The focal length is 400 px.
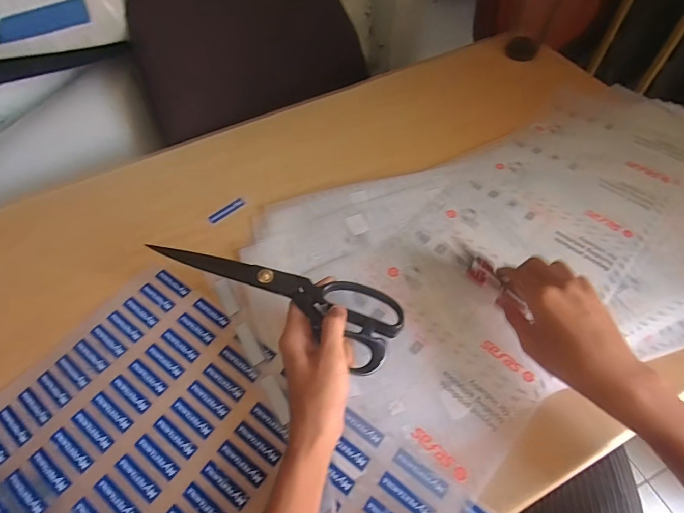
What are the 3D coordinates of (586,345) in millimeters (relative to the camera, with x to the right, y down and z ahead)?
(188, 69, 306)

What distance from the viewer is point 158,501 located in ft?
1.12

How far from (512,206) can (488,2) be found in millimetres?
441

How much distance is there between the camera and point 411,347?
396 mm

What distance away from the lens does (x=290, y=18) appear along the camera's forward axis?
64.8 cm

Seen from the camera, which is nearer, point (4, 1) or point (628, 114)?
point (4, 1)

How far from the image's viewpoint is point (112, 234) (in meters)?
0.51

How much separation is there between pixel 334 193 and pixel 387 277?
0.14 meters

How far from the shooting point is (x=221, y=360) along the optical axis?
1.339 feet

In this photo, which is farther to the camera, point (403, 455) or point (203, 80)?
point (203, 80)

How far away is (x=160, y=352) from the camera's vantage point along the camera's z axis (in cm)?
41.7

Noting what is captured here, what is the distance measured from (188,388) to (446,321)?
0.27 metres

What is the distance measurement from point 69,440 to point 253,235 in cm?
27.0

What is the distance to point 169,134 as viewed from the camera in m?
0.63

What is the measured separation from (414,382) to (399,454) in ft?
0.21

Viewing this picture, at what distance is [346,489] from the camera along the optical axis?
1.125ft

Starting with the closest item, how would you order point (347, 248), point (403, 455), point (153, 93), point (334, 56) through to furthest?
point (403, 455) → point (347, 248) → point (153, 93) → point (334, 56)

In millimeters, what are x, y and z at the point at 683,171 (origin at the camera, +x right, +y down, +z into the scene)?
(431, -108, 504)

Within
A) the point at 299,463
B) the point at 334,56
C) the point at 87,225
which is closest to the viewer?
the point at 299,463

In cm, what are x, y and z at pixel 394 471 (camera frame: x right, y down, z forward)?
(4.6, 18.6, 34.5)

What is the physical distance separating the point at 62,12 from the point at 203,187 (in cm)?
28.2

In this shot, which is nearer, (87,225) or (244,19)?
(87,225)

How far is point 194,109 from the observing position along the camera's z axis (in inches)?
24.77
